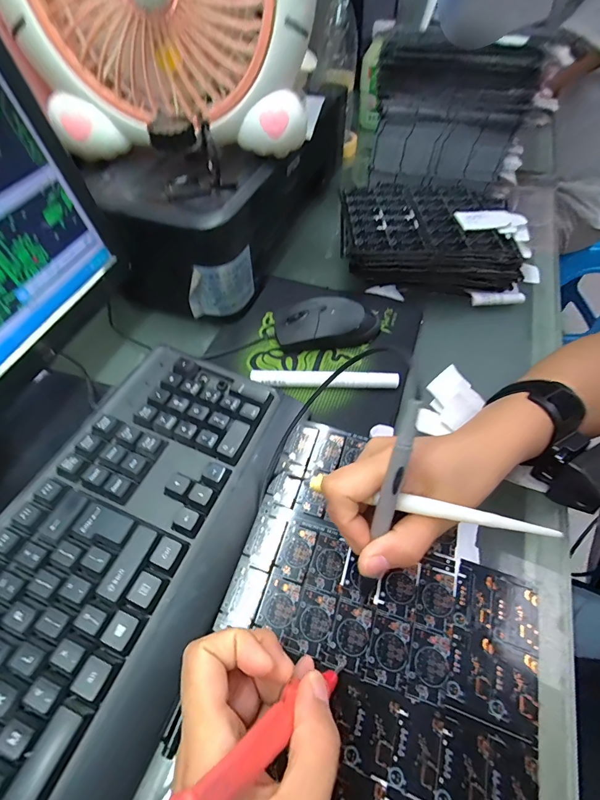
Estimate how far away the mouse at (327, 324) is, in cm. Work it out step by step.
Endpoints: (274, 331), (379, 321)
Actual size ≈ 11.3 cm
Size in the image = √((379 - 274)² + (331 - 321)²) = 105 px
Focal length ≈ 370 px
Distance from the camera = focal length · actual size / size in the image = 370 · 11.3 / 105 = 39.8 cm
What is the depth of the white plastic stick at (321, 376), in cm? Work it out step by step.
Endpoints: (250, 378), (400, 380)
Actual size ≈ 14.7 cm
Size in the image = √((400 - 250)² + (380 - 378)²) = 150 px
Distance from the camera = focal length · actual size / size in the image = 370 · 14.7 / 150 = 36.3 cm
